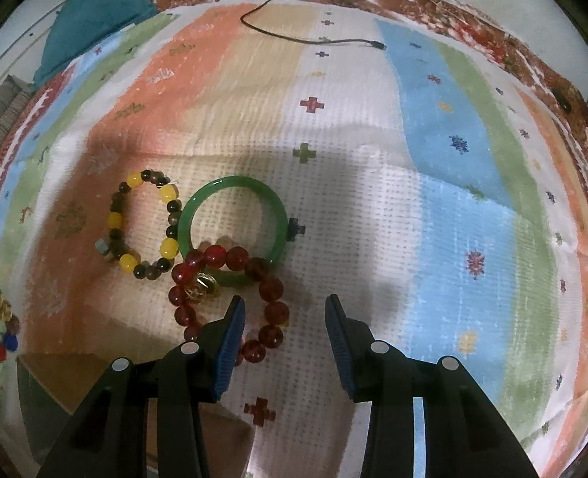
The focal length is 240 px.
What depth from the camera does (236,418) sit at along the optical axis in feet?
0.363

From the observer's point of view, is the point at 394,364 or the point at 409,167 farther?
the point at 409,167

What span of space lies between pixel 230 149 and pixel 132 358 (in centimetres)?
16.3

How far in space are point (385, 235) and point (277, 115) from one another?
4.89 inches

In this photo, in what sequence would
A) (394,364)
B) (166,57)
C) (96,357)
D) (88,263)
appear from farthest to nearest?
(166,57), (88,263), (96,357), (394,364)

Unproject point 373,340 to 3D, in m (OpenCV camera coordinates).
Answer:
(0.030, 0.038, 0.082)

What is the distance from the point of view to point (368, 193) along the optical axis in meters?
0.153

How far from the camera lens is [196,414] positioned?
0.160 feet

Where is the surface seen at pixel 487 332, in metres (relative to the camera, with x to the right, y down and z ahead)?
(0.144, 0.068, 0.126)

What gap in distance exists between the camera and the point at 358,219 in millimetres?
148

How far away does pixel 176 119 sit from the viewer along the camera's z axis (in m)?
0.179

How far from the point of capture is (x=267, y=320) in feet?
0.418

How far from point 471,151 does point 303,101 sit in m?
0.165

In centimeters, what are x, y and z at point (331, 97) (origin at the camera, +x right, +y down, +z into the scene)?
(3.4, -12.5, 18.6)

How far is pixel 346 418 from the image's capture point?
10.8 centimetres

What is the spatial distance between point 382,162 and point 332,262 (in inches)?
3.27

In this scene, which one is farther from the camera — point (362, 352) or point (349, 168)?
point (349, 168)

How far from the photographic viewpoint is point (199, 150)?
0.167 meters

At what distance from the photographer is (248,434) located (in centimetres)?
10.5

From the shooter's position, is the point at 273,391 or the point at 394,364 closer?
the point at 394,364

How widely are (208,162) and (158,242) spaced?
6.8 cm

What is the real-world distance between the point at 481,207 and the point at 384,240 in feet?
0.336

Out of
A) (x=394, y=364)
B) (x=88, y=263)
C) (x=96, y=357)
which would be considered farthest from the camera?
(x=88, y=263)
